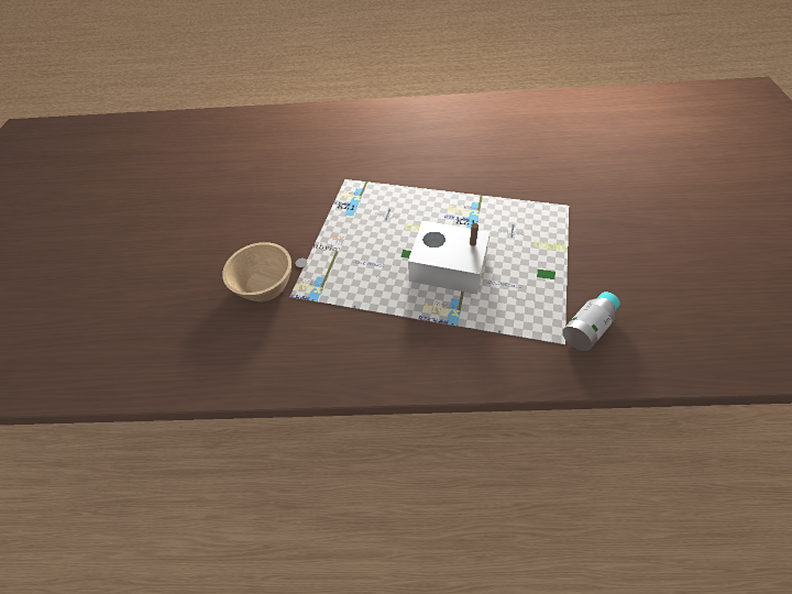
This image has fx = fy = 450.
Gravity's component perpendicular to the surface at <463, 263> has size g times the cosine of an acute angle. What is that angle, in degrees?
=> 0 deg
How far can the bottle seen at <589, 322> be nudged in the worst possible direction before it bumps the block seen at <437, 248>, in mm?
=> 138 millimetres
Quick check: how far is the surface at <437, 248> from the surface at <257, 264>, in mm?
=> 303 millimetres
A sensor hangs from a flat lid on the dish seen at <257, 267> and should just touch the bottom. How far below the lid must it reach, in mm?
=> 42 millimetres
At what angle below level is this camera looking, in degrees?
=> 53 deg
